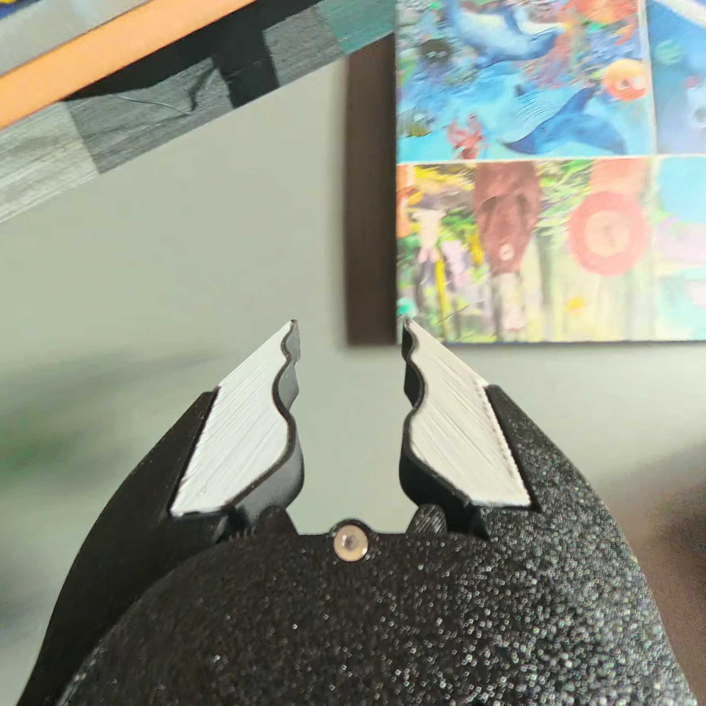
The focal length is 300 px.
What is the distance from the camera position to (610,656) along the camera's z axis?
40 millimetres

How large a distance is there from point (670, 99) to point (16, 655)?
1.713 feet

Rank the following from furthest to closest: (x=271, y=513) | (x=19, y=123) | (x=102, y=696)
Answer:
1. (x=19, y=123)
2. (x=271, y=513)
3. (x=102, y=696)

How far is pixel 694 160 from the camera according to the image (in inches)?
6.91

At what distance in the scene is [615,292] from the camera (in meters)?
0.175

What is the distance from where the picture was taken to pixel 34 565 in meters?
0.185

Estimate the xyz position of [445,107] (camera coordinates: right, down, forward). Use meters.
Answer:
(0.057, -0.151, 0.182)

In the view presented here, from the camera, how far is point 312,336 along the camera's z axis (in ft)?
0.622

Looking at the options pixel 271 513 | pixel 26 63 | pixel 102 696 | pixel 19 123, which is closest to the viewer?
pixel 102 696

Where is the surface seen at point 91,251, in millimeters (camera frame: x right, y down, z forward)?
(-172, -67, 194)

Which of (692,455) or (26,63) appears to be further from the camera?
(26,63)

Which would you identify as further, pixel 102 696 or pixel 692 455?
pixel 692 455

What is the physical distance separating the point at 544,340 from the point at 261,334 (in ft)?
0.568

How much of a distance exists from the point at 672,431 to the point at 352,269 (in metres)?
0.222

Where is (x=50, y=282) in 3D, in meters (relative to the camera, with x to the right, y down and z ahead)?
(-0.198, -0.046, 0.194)

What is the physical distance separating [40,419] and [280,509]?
0.226m

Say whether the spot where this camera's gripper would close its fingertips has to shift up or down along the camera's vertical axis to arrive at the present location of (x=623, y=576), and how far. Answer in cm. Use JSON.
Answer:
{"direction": "down", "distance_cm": 5.3}

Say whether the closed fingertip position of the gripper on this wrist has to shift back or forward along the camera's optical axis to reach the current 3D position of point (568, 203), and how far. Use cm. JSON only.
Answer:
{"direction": "forward", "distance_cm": 2.4}

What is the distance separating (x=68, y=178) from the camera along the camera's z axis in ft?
3.253

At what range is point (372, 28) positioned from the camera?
1009mm

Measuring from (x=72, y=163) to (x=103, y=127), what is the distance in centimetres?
15.9

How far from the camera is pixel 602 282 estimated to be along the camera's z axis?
17.6 centimetres

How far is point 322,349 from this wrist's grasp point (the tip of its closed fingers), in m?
0.043

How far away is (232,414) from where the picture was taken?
0.082 m

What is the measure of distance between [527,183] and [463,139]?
0.047 meters

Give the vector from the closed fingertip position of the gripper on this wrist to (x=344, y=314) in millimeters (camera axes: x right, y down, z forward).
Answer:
(-5, -11, 37)
